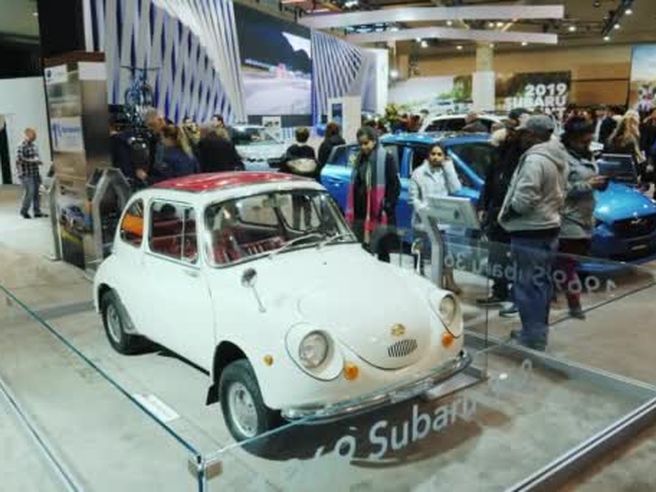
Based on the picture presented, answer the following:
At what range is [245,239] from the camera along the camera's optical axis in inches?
147

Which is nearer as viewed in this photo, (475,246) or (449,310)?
(449,310)

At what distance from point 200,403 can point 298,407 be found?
112 cm

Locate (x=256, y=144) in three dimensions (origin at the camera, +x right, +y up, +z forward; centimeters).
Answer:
(-164, 233, 1413)

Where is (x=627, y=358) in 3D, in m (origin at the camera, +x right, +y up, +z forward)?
(1.87, -0.71, 3.98)

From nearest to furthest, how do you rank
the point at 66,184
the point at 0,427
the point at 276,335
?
the point at 276,335
the point at 0,427
the point at 66,184

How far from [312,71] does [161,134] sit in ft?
49.9

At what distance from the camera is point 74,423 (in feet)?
9.72

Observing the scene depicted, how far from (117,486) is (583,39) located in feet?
109

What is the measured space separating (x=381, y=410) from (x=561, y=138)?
126 inches

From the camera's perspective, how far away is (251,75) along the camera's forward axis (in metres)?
17.1

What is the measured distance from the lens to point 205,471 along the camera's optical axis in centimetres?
177

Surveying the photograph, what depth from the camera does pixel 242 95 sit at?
16704 millimetres

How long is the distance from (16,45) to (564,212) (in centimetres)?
2303

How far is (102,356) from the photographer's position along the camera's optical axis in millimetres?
4484

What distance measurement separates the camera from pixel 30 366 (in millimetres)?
3466

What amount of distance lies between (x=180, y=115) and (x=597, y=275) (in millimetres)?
11828

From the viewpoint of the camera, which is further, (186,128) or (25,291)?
(186,128)

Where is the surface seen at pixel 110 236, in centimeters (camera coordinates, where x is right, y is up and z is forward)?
(-247, 11, 689)

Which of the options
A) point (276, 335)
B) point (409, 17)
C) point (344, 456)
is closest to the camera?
point (344, 456)

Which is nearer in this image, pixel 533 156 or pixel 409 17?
pixel 533 156

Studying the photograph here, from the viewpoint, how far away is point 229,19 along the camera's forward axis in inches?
624

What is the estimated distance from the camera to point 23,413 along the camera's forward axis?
3504 mm
